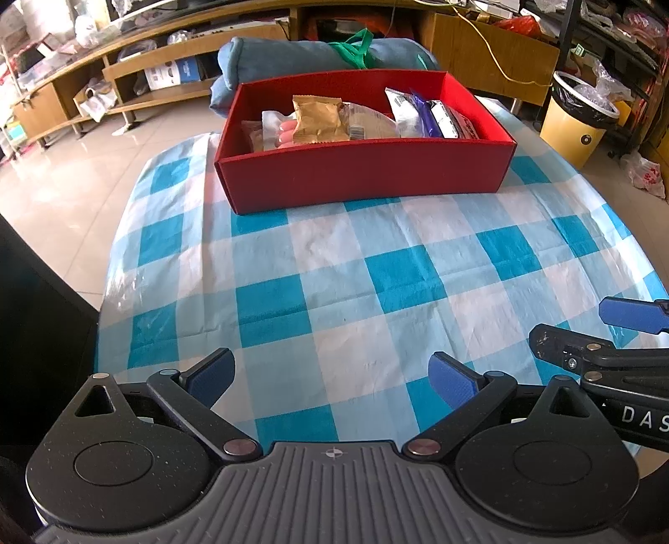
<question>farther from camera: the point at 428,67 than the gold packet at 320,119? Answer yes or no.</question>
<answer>yes</answer>
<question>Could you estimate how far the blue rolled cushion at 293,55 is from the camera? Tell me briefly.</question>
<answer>About 0.359 m.</answer>
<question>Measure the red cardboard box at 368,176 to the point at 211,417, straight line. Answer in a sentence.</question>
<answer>They're about 0.250 m apart.</answer>
